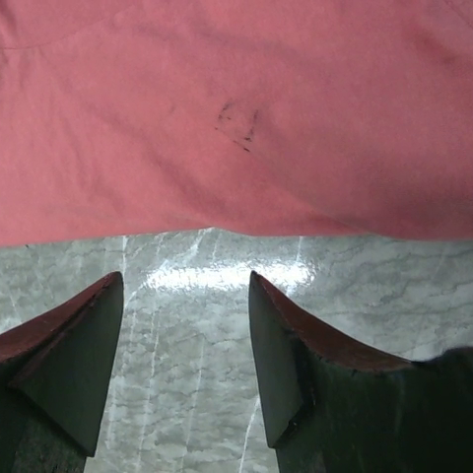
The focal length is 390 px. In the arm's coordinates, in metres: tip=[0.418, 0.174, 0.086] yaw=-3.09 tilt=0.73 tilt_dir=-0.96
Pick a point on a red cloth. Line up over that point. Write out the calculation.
Red cloth: at (48, 120)
Spot straight below the gripper: (246, 235)
Offset right in the image ~ -0.134 m
Offset up in the image ~ 0.062 m
Image right, in the arm's axes = (cos(yaw), sin(yaw)) = (cos(-3.09), sin(-3.09)) = (-0.999, -0.052)
Image up, in the arm's axes = (-sin(yaw), cos(yaw)) = (0.052, -0.999)
Move = offset right * image right + offset up * image up = -0.134 * (-0.999, -0.052) + 0.062 * (0.052, -0.999) = (0.137, -0.055) m
Target = tip + move = (0.418, 0.174) + (0.137, -0.055) = (0.555, 0.119) m
Length of the move = sqrt(0.137**2 + (-0.055)**2) = 0.148 m
Lined up before moving (within 0.02 m)? 0.148 >= 0.02, so no
